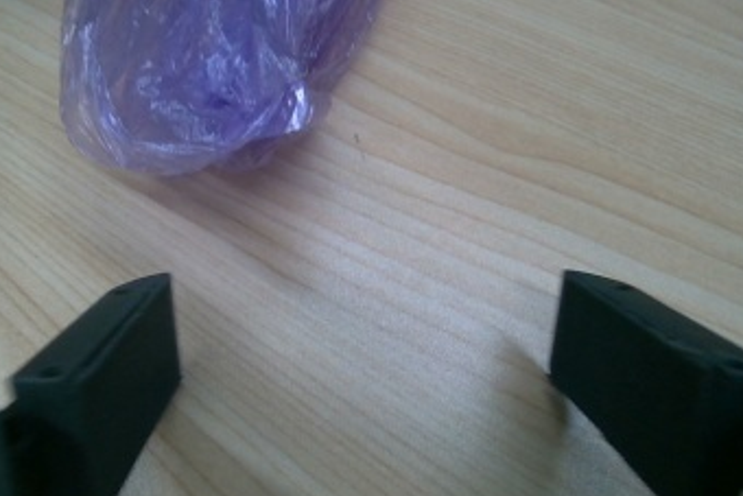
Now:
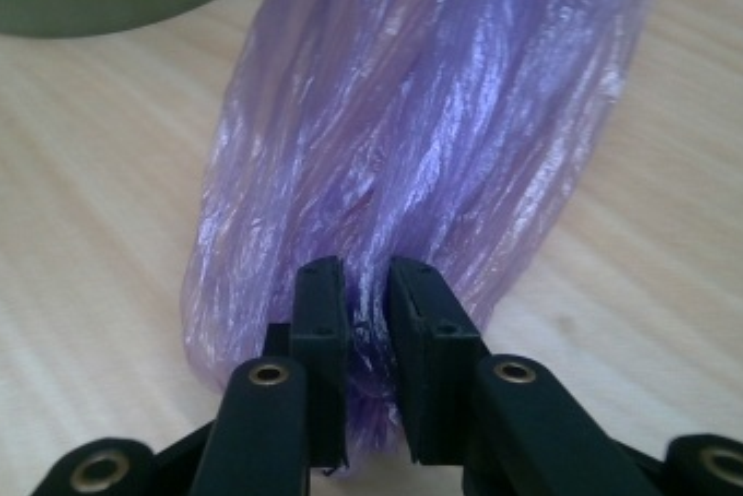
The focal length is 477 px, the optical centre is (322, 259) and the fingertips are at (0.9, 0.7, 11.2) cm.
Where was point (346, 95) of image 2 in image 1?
out of view
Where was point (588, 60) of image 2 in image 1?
out of view
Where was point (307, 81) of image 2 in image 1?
out of view
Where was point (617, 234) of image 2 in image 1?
[397, 73]
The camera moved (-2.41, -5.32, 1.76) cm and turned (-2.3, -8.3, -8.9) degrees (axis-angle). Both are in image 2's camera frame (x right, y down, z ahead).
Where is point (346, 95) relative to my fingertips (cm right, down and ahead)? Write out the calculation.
Same point in image 1: out of view, so can't triangulate
Depth ≈ 12.5 cm
Right of the camera = (x - centre x) · depth / focal length = (346 - 322) · 12.5 / 477 = 0.6 cm
Down from the camera = (y - centre y) · depth / focal length = (95 - 259) · 12.5 / 477 = -4.3 cm
Offset = (right, down, depth) - fingertips = (0.6, -4.3, 12.5) - (0.9, 0.7, 11.2) = (-0.3, -5.0, 1.3) cm
Would closing now pinch that exact spot? no
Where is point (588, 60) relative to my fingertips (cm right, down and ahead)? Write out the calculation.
Same point in image 1: out of view, so can't triangulate
Depth ≈ 14.1 cm
Right of the camera ≈ 8.0 cm
Down from the camera ≈ -6.0 cm
Offset = (right, down, depth) - fingertips = (8.0, -6.0, 14.1) - (0.9, 0.7, 11.2) = (7.1, -6.7, 2.9) cm
Would closing now pinch that exact spot? no
